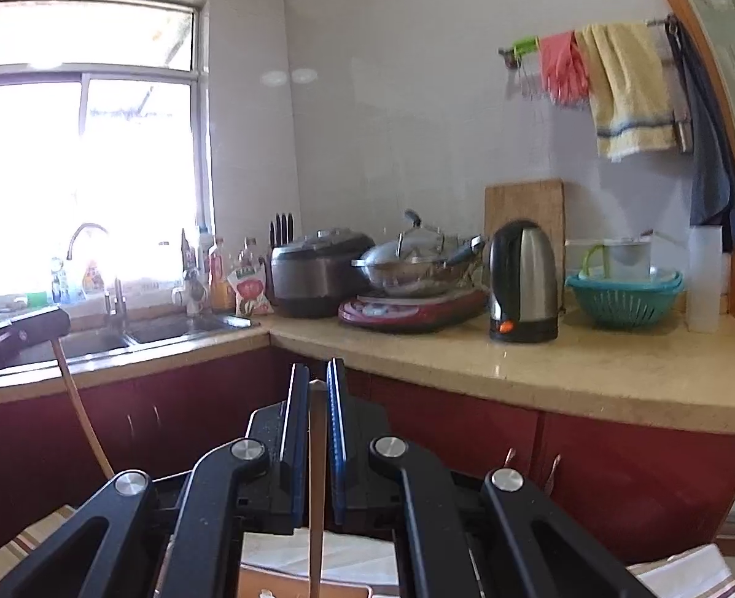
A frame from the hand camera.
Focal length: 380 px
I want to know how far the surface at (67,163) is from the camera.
1.04 m.

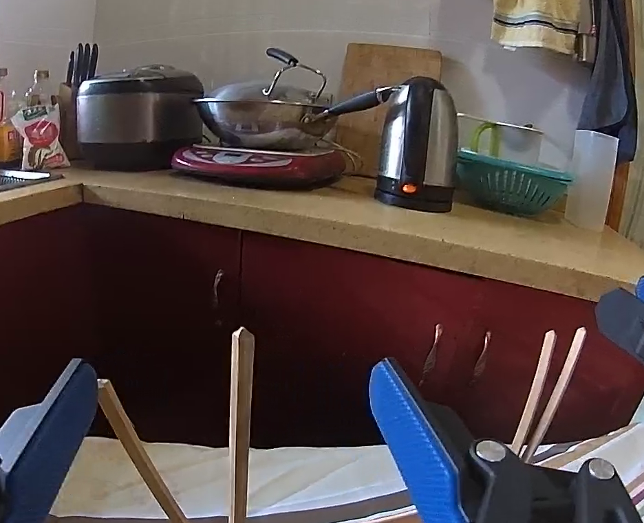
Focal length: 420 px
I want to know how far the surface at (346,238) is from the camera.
0.59 m.

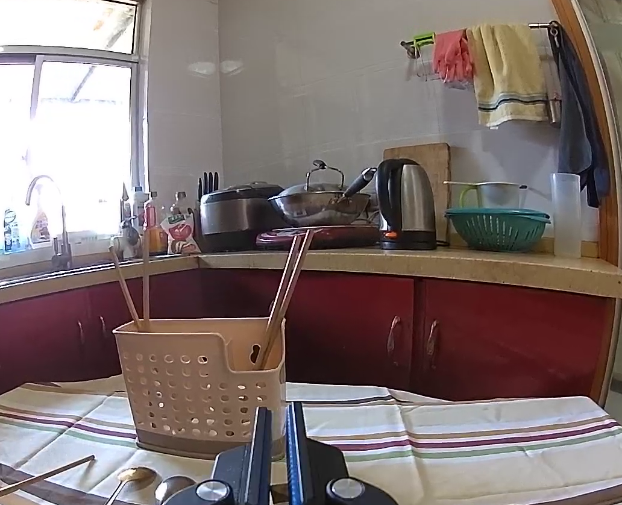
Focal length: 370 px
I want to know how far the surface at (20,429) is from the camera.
0.36 m.

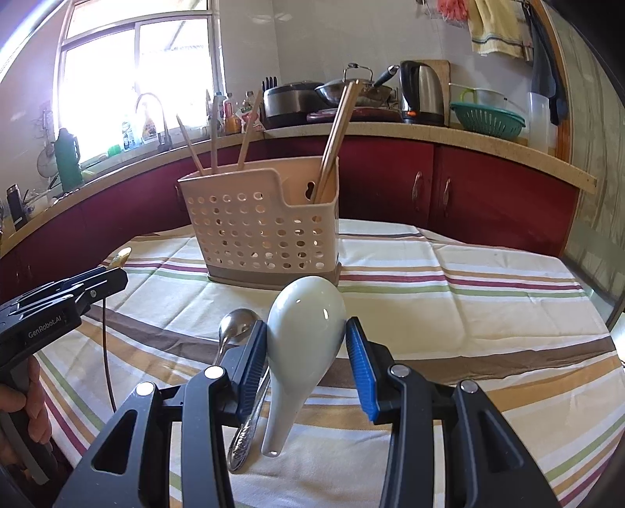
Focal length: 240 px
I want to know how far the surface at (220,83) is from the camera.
1.14 m.

